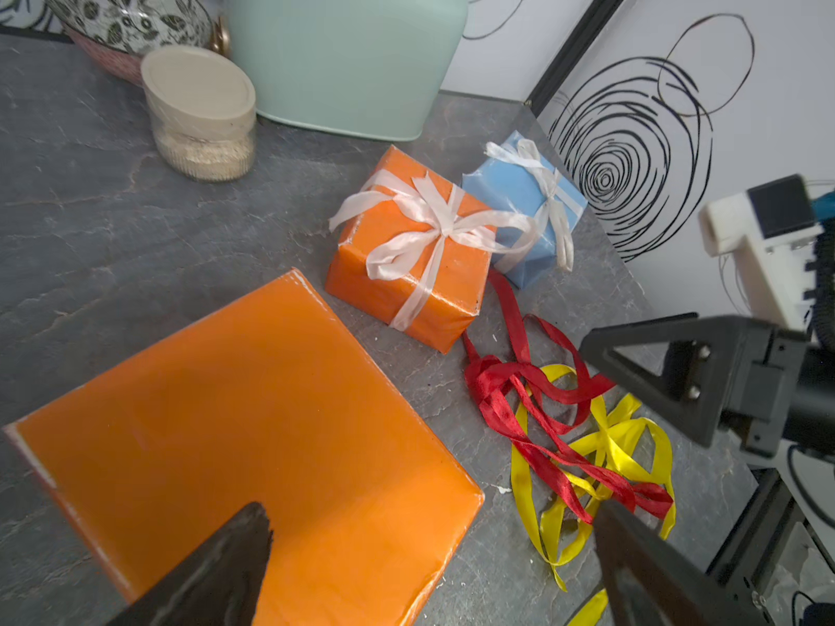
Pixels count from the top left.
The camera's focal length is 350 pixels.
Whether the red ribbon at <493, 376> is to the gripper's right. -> Yes.
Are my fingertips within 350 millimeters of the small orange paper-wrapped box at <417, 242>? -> Yes.
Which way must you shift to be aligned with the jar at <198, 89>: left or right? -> left
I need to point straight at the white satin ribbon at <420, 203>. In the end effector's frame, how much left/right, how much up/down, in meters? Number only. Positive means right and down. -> (-0.008, -0.030)
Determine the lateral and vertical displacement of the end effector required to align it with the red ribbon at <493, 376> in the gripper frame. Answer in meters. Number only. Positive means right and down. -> (0.066, 0.127)
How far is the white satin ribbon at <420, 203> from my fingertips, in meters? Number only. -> 0.268
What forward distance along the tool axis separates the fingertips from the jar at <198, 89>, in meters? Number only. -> 0.265
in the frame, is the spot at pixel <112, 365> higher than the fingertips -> Yes.
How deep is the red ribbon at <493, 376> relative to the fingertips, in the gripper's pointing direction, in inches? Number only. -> 9.2
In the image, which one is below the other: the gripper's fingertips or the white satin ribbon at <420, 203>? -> The gripper's fingertips.
